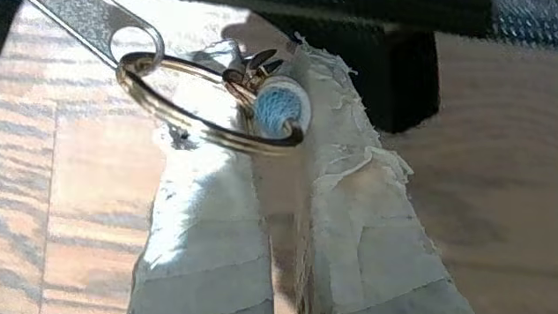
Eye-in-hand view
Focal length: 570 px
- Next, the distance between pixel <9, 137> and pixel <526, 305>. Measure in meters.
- 0.294 m.
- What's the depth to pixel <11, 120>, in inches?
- 10.5 in.
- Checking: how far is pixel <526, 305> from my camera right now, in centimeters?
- 34.0 cm.
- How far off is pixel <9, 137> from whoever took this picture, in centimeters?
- 27.2 cm.
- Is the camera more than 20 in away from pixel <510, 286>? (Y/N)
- N.
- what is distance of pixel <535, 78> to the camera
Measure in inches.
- 11.3 in.
